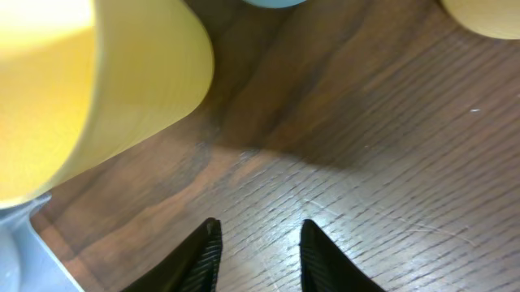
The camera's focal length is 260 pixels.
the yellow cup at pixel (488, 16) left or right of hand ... Right.
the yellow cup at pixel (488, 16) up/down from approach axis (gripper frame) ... 0.07 metres up.
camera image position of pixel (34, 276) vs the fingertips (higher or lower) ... Lower.
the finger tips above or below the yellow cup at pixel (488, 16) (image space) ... Below.
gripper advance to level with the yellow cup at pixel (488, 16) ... 0.04 metres.
